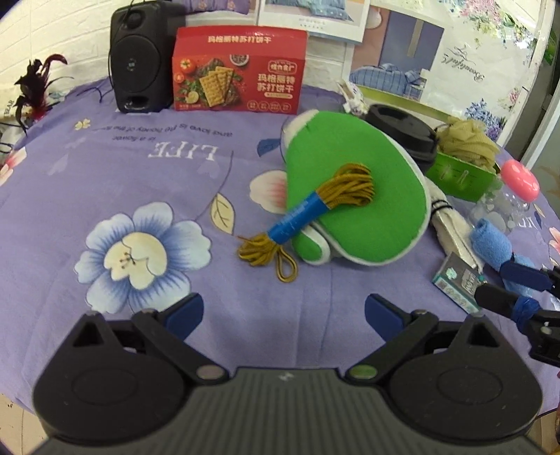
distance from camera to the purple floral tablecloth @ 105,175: 10.9 in
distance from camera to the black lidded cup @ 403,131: 7.7 in
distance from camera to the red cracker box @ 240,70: 14.8 in
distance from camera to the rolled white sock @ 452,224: 10.8 in
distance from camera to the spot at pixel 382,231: 8.1 in
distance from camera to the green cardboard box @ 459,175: 13.1 in
